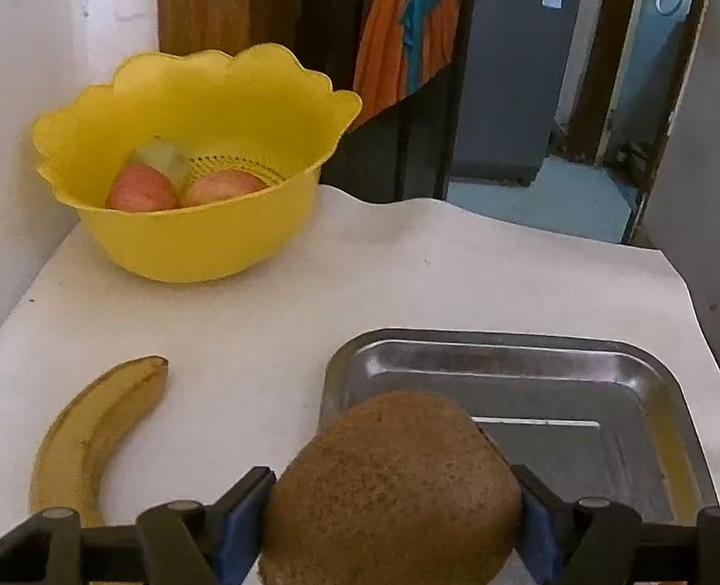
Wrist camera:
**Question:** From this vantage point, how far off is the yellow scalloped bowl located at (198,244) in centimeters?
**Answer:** about 33 centimetres

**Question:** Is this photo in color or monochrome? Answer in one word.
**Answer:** Color

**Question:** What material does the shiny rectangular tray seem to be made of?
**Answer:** Metal, likely stainless steel

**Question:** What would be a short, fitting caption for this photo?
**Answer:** Gripper holding a brown fruit over a table

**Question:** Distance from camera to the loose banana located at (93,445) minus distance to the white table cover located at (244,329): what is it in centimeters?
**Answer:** about -11 centimetres

